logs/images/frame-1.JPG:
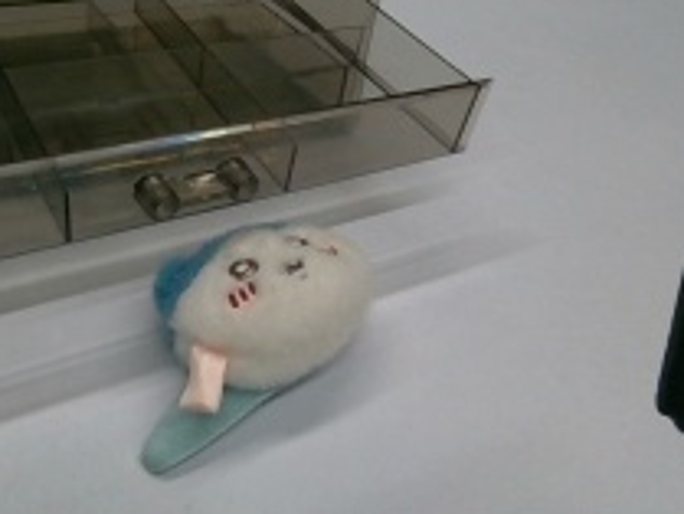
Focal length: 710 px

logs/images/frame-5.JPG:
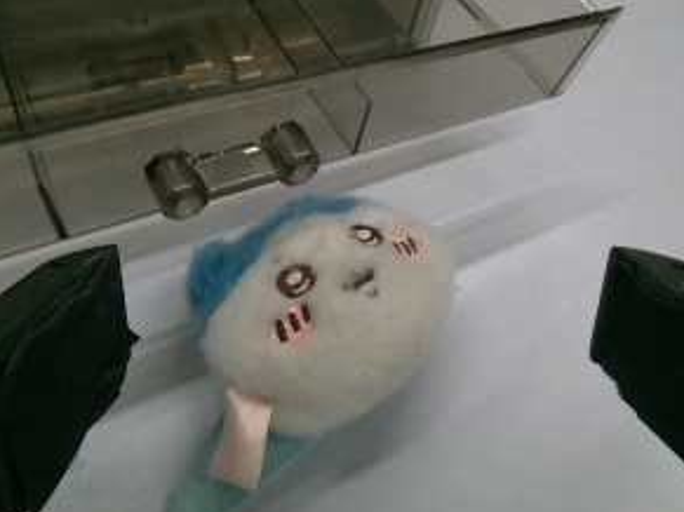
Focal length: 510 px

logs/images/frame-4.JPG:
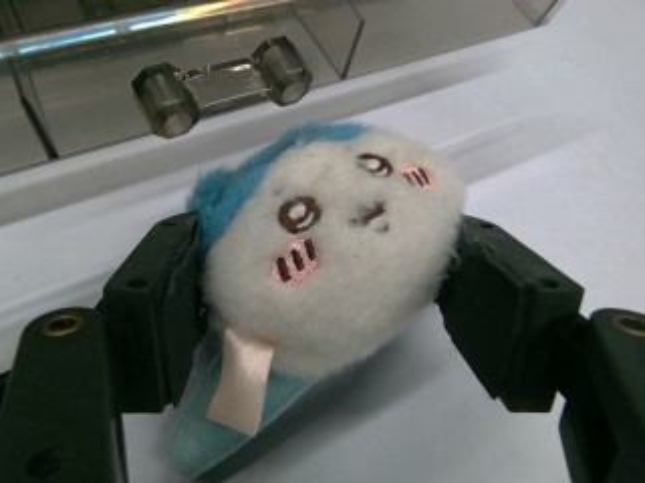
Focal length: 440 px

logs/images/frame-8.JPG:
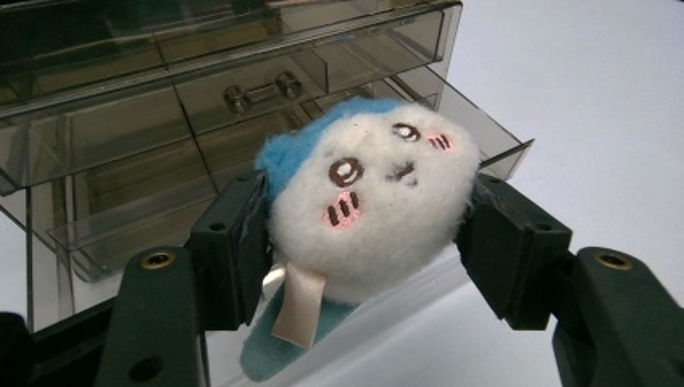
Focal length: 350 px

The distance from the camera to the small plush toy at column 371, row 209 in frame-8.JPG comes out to 72 millimetres.
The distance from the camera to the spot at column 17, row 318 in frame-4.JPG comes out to 100 millimetres.
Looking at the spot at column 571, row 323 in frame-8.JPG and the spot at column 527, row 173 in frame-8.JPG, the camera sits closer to the spot at column 571, row 323 in frame-8.JPG.
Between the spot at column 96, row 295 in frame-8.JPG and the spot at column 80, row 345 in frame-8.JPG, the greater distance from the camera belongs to the spot at column 96, row 295 in frame-8.JPG.
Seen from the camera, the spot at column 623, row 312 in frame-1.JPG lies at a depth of 264 millimetres.
